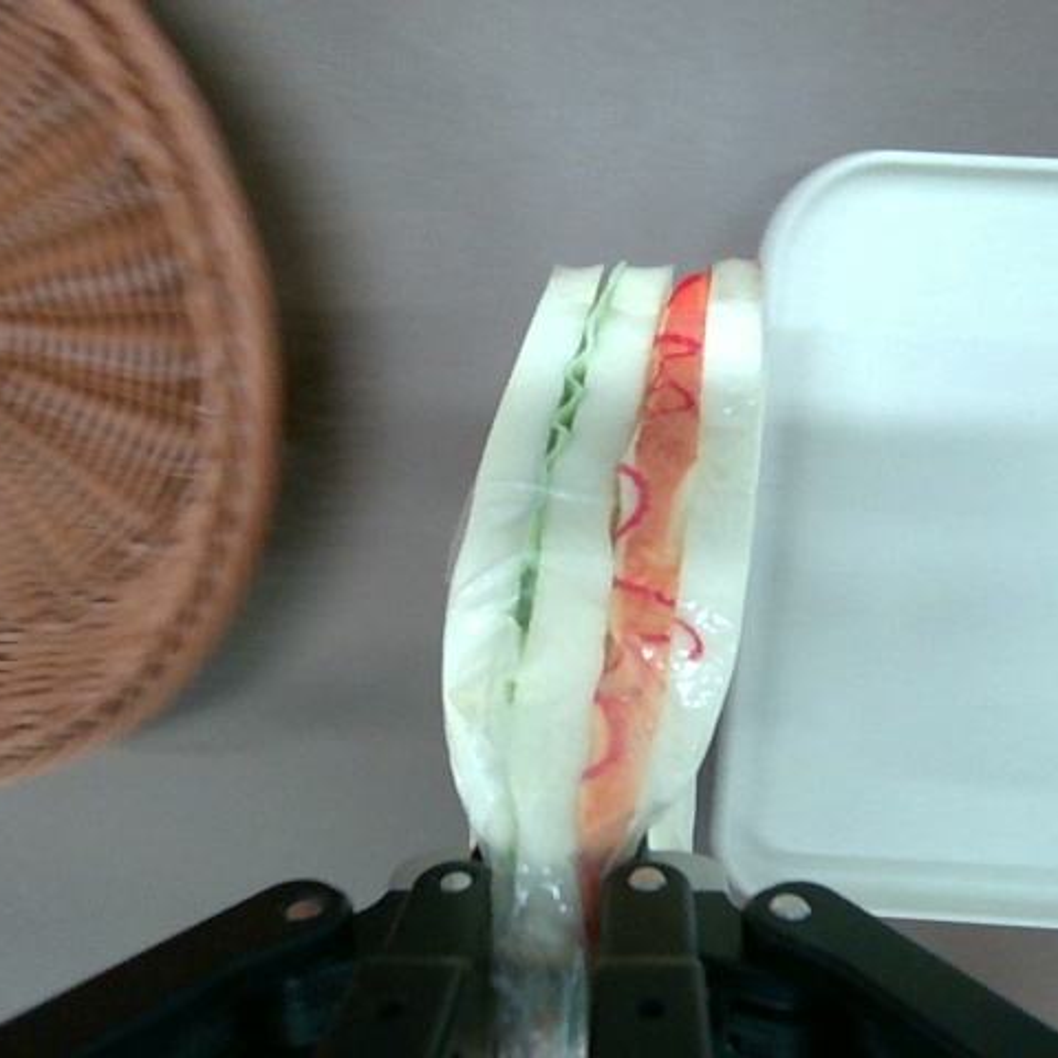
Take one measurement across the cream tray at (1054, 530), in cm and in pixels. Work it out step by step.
True span: about 27.2 cm
Edges: (1024, 925), (1056, 161)
Span in pixels = sqrt((1056 - 1024)^2 + (925 - 161)^2) = 765 px
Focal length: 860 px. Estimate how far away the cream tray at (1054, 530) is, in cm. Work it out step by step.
Depth = focal length * true span / span in pixels = 860 * 27.2 / 765 = 30.6 cm
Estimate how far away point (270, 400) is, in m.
0.229
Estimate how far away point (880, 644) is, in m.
0.300
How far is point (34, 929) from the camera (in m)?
0.361
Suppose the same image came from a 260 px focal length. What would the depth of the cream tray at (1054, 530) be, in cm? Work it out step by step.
Depth = focal length * true span / span in pixels = 260 * 27.2 / 765 = 9.2 cm
